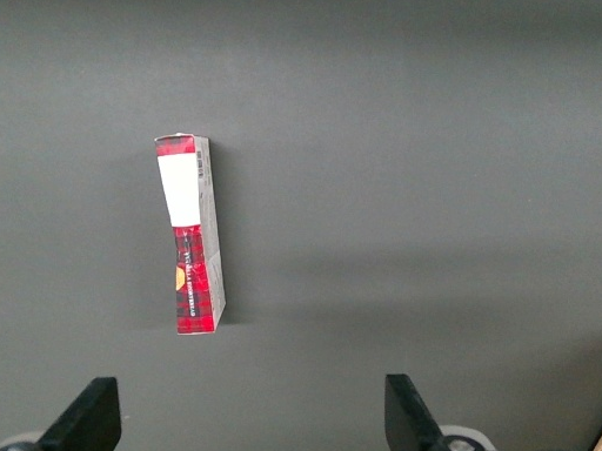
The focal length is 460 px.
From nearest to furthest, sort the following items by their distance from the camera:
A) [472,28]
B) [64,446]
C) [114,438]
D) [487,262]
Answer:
[64,446] → [114,438] → [472,28] → [487,262]

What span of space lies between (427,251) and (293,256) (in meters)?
0.16

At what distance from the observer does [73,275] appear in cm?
53.0

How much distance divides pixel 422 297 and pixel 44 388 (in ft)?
1.59

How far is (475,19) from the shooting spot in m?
0.50

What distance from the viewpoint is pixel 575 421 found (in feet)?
1.96

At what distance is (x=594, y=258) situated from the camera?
556mm

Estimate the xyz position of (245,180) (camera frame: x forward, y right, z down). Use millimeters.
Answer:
(520, -64, -51)

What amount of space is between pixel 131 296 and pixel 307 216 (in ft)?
0.76

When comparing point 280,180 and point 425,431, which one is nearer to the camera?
point 425,431

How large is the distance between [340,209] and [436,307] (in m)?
0.17

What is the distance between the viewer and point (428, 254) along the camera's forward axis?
1.787 feet

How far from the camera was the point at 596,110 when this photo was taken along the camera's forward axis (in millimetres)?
526

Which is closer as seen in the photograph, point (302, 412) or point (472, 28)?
point (472, 28)

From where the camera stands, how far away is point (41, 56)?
1.596 feet

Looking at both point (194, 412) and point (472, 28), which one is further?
point (194, 412)

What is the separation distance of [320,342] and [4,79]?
18.51 inches

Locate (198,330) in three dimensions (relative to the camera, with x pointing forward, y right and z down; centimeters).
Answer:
(49.1, -11.2, 11.5)

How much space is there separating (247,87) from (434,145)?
0.719 feet

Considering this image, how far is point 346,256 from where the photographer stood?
1.776ft

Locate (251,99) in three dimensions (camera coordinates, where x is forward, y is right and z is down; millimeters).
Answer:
(505, -56, -140)

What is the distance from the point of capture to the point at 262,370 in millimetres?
562

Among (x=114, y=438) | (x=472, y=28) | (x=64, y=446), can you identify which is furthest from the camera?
(x=472, y=28)
